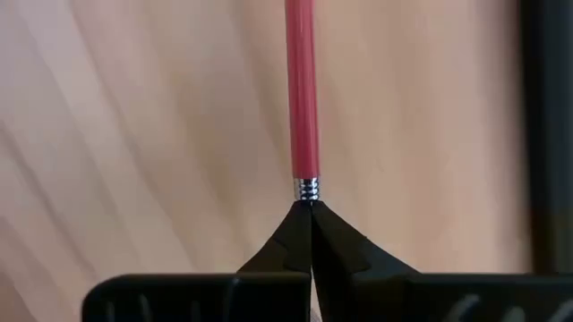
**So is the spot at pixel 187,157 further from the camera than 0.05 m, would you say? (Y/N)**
Y

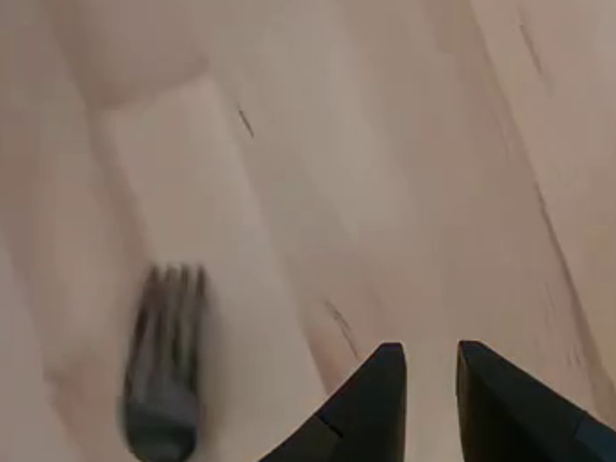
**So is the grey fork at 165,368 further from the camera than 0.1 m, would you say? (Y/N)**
Y

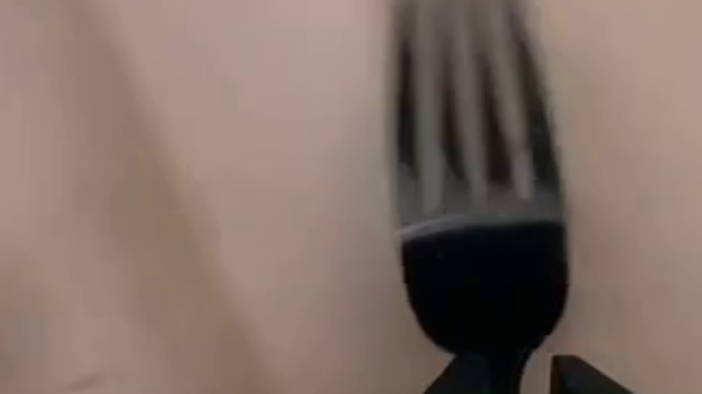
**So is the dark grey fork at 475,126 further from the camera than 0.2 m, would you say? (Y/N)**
N

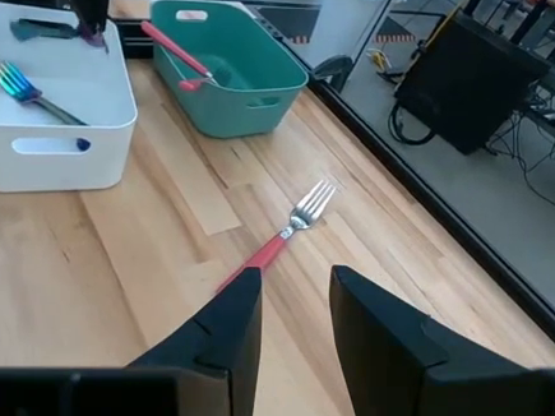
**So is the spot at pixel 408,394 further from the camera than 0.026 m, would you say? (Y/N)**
Y

